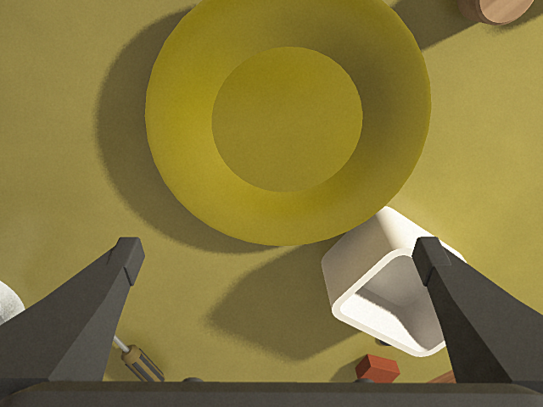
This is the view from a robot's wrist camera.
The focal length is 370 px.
- the plate near (288, 115) or the tray near (390, 291) in front: plate
- farther from lens, pixel (68, 254) or pixel (71, 3): pixel (68, 254)
- the block near (377, 369) distance from viewpoint (meters): 0.356
- camera-to-screwdriver near (139, 362) distance (meters): 0.337
- pixel (159, 250) to pixel (77, 140) depth separation (meters): 0.050
- farther from lens, pixel (116, 98) or pixel (292, 376): pixel (292, 376)
- depth at pixel (495, 231) (meters): 0.289
